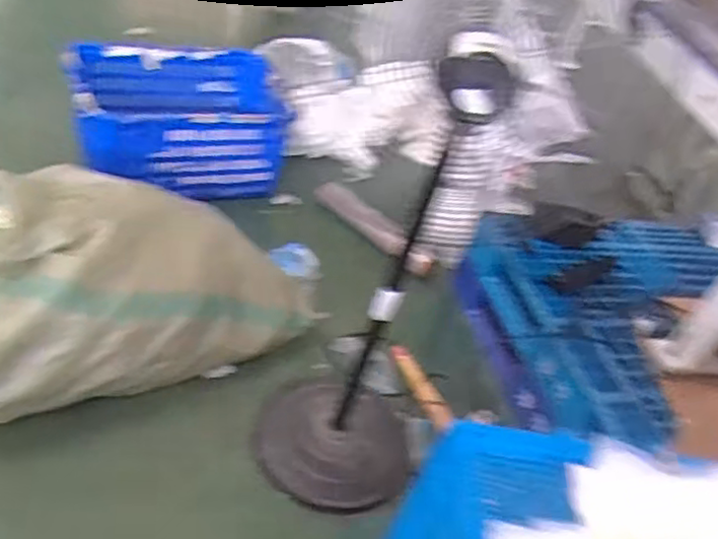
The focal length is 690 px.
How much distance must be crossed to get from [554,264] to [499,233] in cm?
19.2

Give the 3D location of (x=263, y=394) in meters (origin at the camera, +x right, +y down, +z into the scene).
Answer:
(-0.241, 0.314, 1.746)

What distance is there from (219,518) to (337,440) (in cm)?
32.2

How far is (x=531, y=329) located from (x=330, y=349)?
615 millimetres

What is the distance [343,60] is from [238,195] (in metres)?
0.691

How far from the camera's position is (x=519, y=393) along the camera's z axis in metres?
1.914

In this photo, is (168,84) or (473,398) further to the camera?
(168,84)

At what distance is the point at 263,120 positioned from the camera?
236.5 cm

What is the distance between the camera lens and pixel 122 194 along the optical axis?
159.7cm

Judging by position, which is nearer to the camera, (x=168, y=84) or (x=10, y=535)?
(x=10, y=535)

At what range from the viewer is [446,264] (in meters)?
2.160

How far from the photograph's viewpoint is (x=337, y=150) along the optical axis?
8.385 ft

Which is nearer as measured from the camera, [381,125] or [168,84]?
[168,84]

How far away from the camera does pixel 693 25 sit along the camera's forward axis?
1.808 metres

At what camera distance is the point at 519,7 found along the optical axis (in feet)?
8.061

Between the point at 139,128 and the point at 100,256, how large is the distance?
2.672 ft

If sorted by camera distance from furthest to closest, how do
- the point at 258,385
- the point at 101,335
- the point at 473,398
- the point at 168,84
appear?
1. the point at 168,84
2. the point at 473,398
3. the point at 258,385
4. the point at 101,335

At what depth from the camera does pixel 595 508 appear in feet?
2.636

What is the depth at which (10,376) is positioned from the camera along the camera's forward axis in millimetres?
1415

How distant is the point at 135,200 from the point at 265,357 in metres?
0.526

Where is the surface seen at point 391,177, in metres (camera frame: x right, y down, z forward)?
(0.130, -0.364, 2.737)

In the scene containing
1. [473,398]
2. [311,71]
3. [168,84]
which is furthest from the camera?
[311,71]

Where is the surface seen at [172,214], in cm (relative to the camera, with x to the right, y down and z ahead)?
(-43.7, -12.9, 163.4)
